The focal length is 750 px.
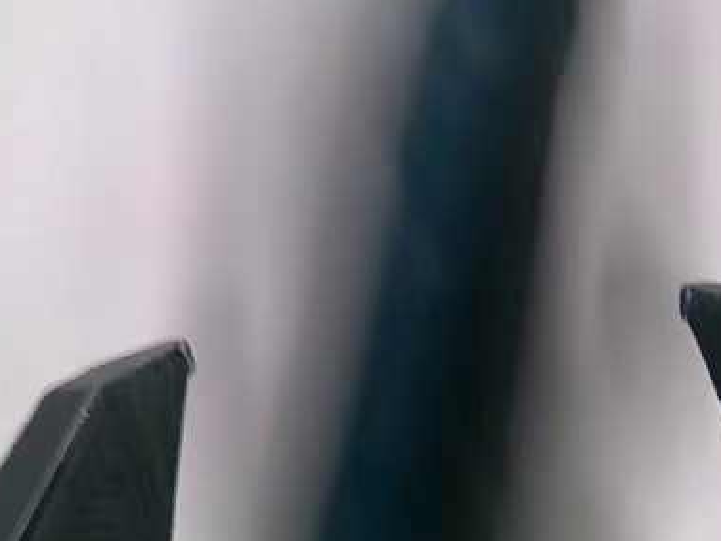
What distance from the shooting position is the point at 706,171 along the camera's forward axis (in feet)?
0.491

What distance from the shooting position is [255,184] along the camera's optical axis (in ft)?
0.556

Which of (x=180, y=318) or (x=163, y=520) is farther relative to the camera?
(x=180, y=318)

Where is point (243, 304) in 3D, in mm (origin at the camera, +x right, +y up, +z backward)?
(-25, -7, -163)

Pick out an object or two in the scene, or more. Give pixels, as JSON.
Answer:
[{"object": "black barrel", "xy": [458, 268]}]

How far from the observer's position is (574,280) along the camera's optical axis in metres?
0.150

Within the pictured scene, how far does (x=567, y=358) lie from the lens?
146 millimetres

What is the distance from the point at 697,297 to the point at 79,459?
3.17 inches

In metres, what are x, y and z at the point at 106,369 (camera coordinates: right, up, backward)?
(-0.030, -0.012, -0.089)

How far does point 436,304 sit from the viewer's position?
139mm

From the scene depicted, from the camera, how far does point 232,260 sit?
16.6 cm

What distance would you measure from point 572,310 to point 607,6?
0.067 m

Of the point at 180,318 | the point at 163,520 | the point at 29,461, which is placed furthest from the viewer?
the point at 180,318

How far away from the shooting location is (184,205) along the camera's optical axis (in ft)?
0.563

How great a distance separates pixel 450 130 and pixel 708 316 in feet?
0.215

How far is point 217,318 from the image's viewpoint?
16.3 cm
